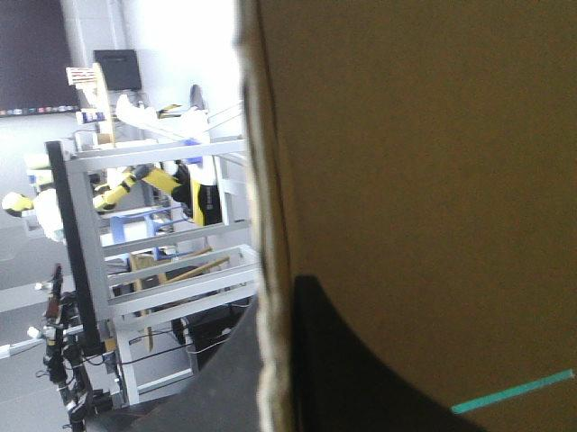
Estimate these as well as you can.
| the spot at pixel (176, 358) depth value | 371.0 cm. |
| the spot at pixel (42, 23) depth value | 418.4 cm. |
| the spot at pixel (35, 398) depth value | 339.4 cm. |
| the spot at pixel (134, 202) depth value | 452.0 cm. |
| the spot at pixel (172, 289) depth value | 360.5 cm. |
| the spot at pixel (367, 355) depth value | 7.9 cm. |
